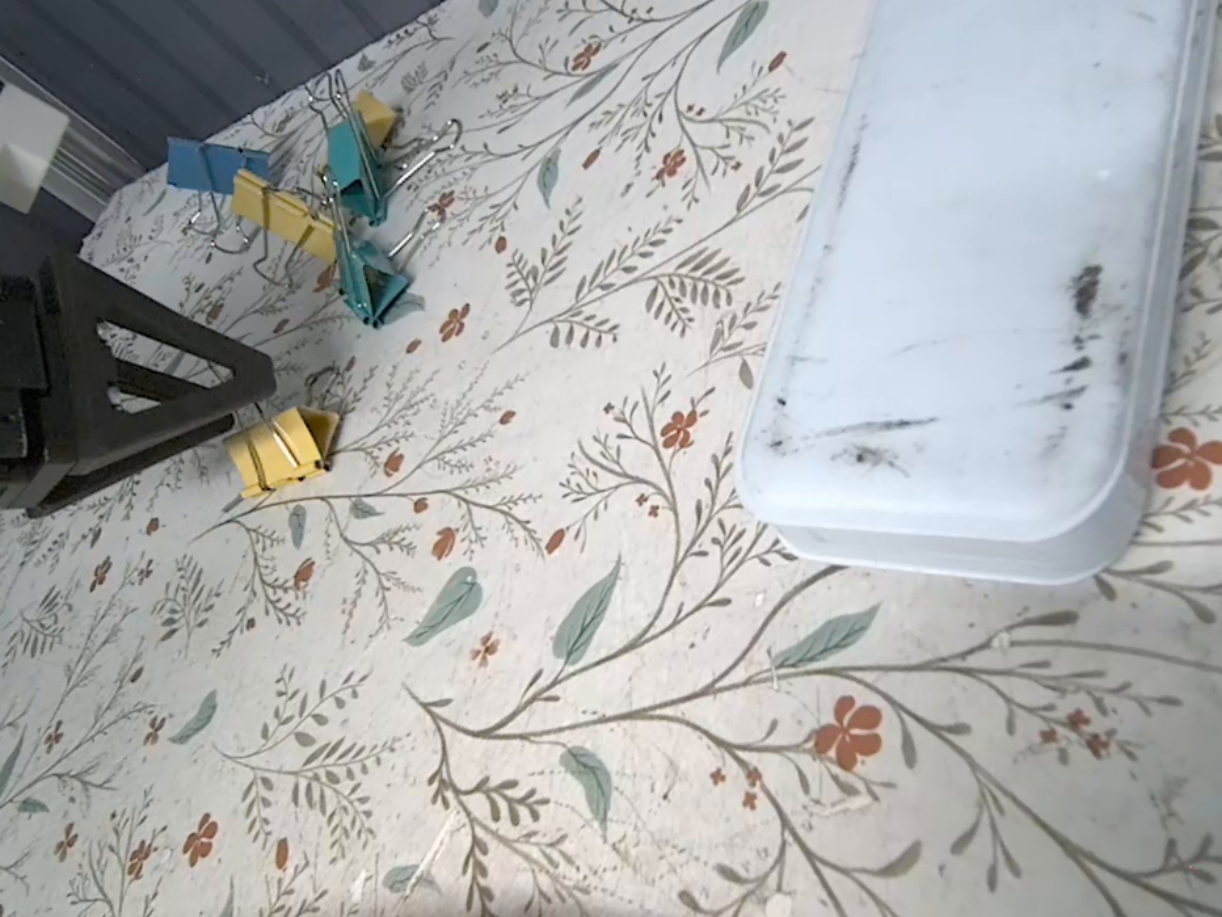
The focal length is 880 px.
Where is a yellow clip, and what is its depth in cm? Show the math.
Location: (285, 450)
Endpoints: (236, 469), (334, 429)
Size in the image = sqrt((334 - 236)^2 + (469 - 429)^2) = 106 px
Physical size: about 4.5 cm
Distance = focal length * physical size / size in the image = 880 * 4.5 / 106 = 37.4 cm
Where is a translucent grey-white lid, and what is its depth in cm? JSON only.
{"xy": [993, 197], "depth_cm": 20.0}
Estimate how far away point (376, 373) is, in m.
0.38
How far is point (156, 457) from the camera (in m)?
0.33
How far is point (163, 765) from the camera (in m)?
0.34
